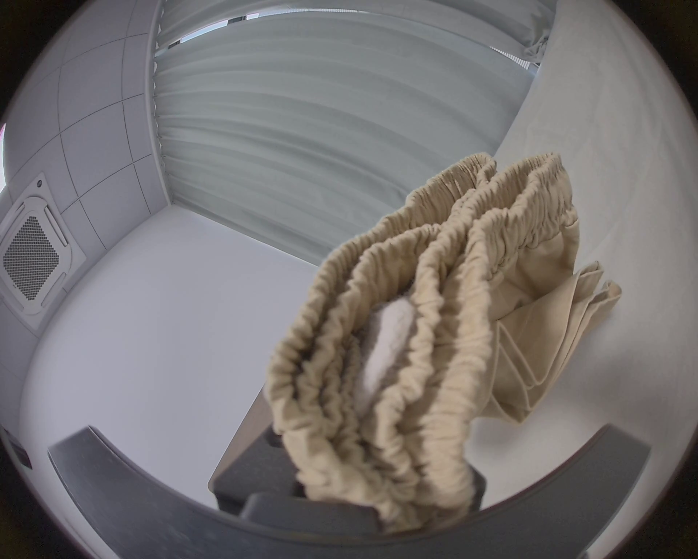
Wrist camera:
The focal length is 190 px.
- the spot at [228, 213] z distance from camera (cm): 134.5
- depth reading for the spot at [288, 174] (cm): 101.5
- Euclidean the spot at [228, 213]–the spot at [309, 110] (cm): 105.9
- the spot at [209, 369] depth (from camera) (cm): 79.8
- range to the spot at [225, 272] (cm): 120.6
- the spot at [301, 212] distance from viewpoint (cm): 116.8
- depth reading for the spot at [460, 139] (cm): 61.5
